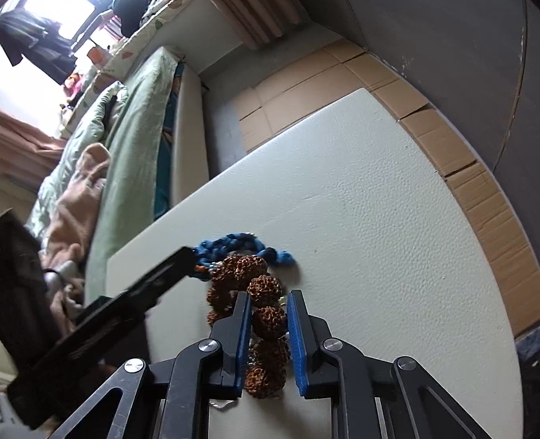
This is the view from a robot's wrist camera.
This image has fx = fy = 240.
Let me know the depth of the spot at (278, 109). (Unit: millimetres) 977 millimetres
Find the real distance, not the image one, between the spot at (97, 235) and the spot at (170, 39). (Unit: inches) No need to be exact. 55 inches
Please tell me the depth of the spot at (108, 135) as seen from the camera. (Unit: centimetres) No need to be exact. 69 centimetres
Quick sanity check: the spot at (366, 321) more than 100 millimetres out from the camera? yes
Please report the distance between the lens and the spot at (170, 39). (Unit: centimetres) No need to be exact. 114 centimetres
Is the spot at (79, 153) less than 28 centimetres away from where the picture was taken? no
